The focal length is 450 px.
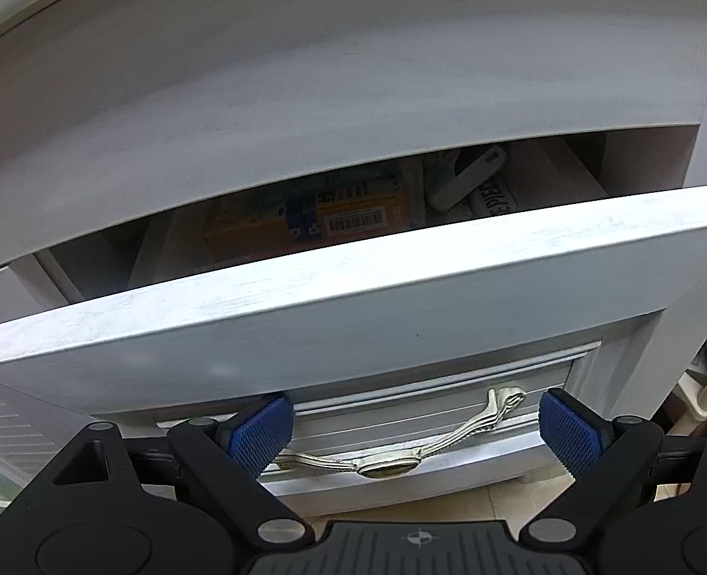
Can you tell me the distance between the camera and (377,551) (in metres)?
0.05

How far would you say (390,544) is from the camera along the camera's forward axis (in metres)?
0.05

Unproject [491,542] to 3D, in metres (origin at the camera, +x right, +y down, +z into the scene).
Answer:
(0.017, 0.033, 0.050)

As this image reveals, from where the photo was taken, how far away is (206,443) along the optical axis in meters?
0.09

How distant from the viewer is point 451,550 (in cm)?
5.0

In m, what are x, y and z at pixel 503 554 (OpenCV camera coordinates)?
(0.018, 0.033, 0.047)

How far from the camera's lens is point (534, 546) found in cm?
4.9

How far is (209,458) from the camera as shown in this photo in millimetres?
79

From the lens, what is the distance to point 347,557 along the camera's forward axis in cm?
5.0

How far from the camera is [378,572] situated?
46 mm
